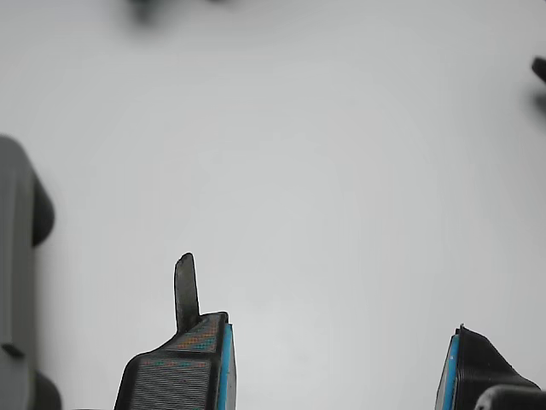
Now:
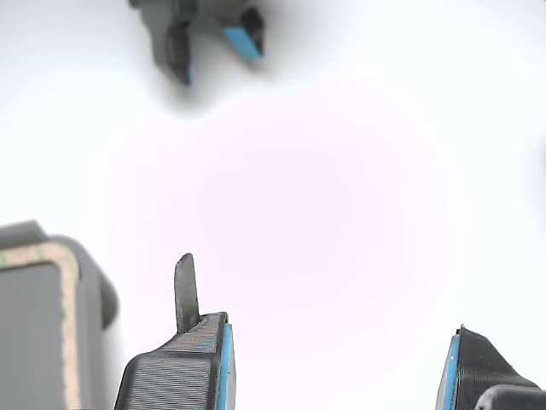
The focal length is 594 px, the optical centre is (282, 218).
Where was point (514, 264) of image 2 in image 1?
[483, 199]
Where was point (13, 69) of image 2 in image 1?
out of view
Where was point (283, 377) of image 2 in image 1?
[223, 302]
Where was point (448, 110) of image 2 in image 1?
[413, 46]
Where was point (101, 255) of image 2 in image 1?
[40, 170]
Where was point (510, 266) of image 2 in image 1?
[478, 201]
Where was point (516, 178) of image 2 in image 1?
[484, 115]
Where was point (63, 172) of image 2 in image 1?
[13, 91]
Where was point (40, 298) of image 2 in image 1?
out of view
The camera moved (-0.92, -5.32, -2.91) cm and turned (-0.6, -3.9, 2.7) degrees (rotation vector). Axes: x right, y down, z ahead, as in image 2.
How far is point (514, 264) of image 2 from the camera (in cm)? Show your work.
Match in image 1: (483, 199)
Lens distortion: too large to triangulate
Estimated depth: about 37.2 cm
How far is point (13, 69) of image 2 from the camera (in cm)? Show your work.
Match in image 1: out of view, so can't triangulate
Estimated depth: about 47.5 cm
